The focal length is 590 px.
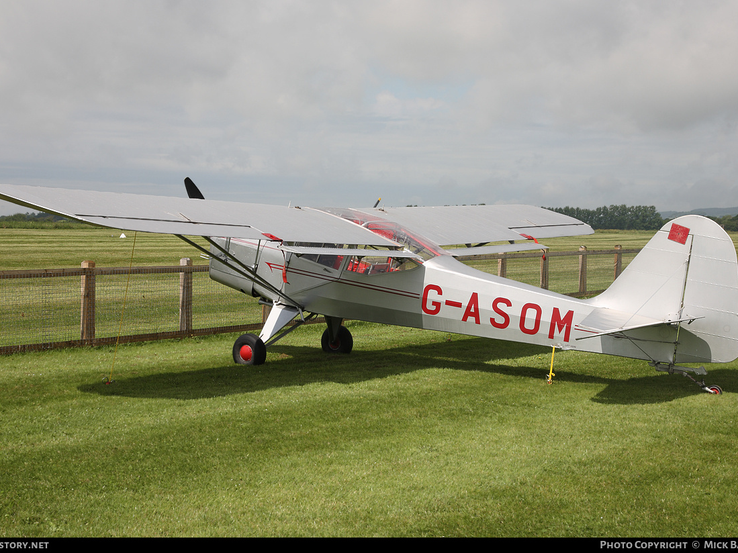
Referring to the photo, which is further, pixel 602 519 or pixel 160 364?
pixel 160 364

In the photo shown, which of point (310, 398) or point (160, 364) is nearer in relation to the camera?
point (310, 398)

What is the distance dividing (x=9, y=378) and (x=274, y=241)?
3844mm

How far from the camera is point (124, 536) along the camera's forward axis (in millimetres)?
3642

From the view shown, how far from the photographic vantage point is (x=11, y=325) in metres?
11.9

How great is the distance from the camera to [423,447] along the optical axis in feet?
17.2

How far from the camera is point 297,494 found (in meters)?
4.26

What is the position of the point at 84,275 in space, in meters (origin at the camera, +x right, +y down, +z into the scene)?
(-4.80, -0.02, 9.98)

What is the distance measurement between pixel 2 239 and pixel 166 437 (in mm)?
42502

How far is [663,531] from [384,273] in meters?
5.40

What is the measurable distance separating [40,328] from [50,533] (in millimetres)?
9227

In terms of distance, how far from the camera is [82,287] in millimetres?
10028

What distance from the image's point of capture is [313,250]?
7.88 meters

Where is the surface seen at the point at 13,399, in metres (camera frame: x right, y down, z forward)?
(-4.02, 1.39, 6.67)

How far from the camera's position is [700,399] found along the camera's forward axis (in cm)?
664

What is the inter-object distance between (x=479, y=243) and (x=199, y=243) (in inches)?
1632

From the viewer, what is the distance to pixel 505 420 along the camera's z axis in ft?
19.8

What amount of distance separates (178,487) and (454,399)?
343 cm

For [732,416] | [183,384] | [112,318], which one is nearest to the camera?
[732,416]

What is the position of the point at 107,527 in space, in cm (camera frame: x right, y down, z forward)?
(-166, 159, 375)

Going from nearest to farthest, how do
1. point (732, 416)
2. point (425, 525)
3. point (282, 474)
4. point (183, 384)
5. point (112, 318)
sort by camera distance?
point (425, 525)
point (282, 474)
point (732, 416)
point (183, 384)
point (112, 318)

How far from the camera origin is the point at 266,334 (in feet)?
29.7

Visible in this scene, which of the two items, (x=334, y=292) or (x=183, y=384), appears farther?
(x=334, y=292)
